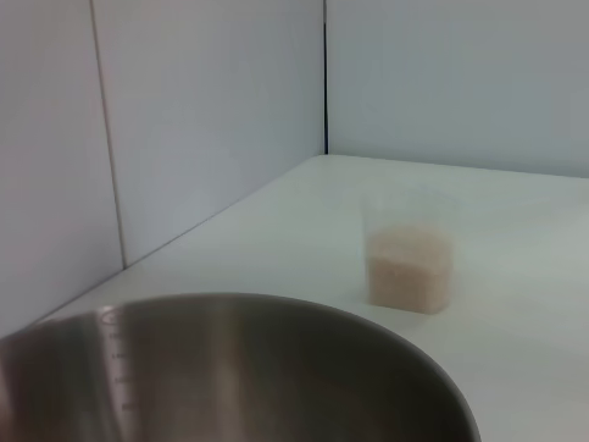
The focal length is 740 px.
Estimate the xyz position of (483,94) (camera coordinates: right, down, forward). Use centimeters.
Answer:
(21.3, -14.3, 84.1)

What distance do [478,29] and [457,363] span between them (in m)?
0.473

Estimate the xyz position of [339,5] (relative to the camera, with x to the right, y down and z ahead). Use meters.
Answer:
(0.053, -0.253, 0.883)

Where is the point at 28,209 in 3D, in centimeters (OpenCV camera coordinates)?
(-18.2, -0.8, 51.7)

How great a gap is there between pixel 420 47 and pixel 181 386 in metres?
0.597

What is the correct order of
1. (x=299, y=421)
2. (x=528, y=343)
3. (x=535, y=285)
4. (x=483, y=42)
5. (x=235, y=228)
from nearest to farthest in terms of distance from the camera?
(x=299, y=421)
(x=528, y=343)
(x=535, y=285)
(x=235, y=228)
(x=483, y=42)

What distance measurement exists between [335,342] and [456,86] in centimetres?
56.6

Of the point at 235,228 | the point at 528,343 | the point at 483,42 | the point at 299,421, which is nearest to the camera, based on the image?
the point at 299,421

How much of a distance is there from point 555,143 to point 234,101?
359 mm

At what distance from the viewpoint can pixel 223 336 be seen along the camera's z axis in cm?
37.1

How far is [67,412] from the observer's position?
34.8cm

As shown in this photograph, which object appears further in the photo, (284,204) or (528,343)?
(284,204)

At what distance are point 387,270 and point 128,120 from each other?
24.1 centimetres

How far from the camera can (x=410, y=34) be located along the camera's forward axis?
857 millimetres

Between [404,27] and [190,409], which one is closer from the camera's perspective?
[190,409]

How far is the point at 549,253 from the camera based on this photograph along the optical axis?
0.625m

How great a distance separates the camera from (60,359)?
0.349 m

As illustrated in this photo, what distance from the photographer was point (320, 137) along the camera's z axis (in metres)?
0.935

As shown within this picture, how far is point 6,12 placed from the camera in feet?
1.573

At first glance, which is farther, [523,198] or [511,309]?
[523,198]

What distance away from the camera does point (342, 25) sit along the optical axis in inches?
35.02

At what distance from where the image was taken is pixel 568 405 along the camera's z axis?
16.58 inches
